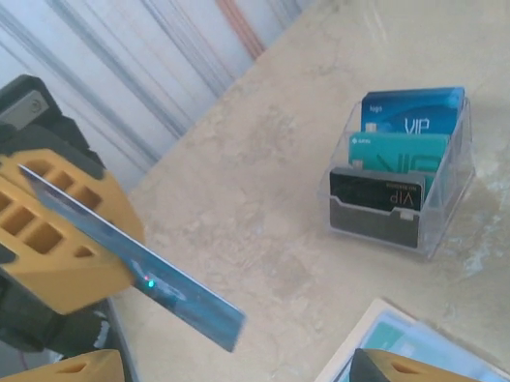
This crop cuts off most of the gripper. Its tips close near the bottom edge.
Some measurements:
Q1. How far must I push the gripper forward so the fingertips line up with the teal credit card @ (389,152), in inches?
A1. Something like 10.1 inches.

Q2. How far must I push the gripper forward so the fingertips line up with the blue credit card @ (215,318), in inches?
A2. Something like 1.4 inches.

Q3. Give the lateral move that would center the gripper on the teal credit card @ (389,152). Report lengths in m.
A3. Probably 0.129 metres to the right.

